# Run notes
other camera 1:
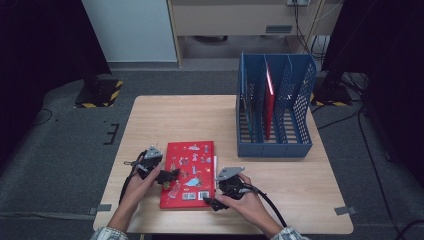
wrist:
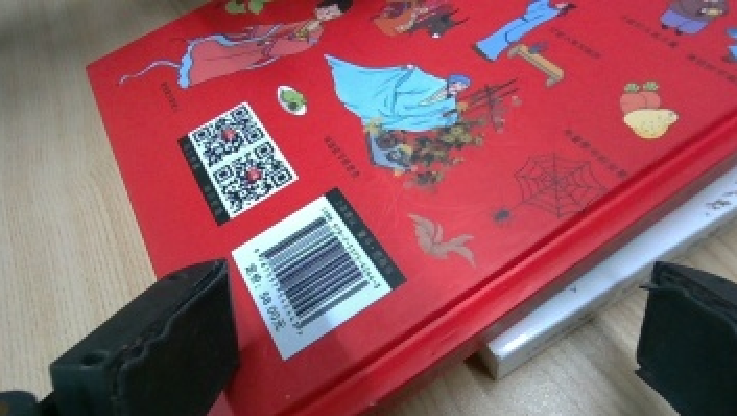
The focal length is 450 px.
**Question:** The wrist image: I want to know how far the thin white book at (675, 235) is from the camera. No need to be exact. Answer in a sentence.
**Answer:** It's about 120 millimeters away.

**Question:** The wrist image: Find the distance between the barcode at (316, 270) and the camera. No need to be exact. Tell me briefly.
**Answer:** 99 millimeters, roughly.

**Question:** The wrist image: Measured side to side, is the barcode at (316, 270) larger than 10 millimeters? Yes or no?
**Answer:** Yes.

